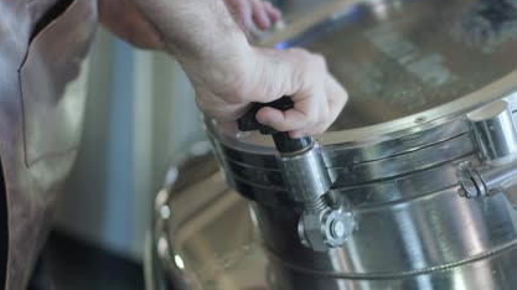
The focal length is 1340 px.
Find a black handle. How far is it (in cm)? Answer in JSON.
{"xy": [267, 130], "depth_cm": 121.6}
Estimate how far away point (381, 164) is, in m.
1.213
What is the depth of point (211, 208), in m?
1.516
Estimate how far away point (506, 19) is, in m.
1.464
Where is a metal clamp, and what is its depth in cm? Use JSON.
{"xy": [305, 182], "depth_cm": 120.9}
